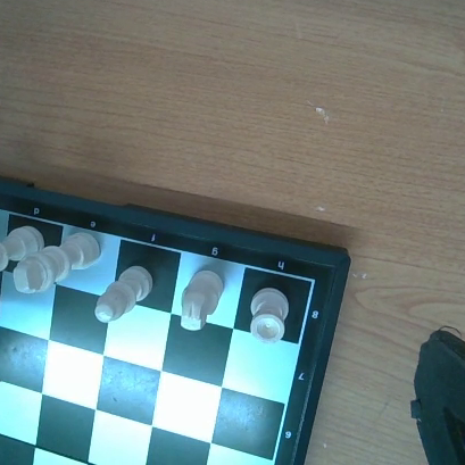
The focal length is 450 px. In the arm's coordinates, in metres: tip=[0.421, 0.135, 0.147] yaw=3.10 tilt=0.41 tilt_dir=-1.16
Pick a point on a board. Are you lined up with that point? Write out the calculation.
Board: pixel (135, 390)
Going straight down, the gripper lands at: (256, 242)
Gap right in the image ≈ -0.061 m
Gap up in the image ≈ -0.081 m
Image right, in the arm's axes = (cos(yaw), sin(yaw)) = (cos(3.10), sin(3.10)) = (-0.999, 0.042)
Image up, in the arm's axes = (-sin(yaw), cos(yaw)) = (-0.042, -0.999)
Move = gap right · image right + gap up · image up = -0.061 · (-0.999, 0.042) + (-0.081) · (-0.042, -0.999) = (0.064, 0.078) m
New position = tip + move = (0.421, 0.135) + (0.064, 0.078) = (0.485, 0.213) m
Length of the move = √(0.064² + 0.078²) = 0.101 m
Lined up (within 0.02 m)? 0.101 ≥ 0.02, so no
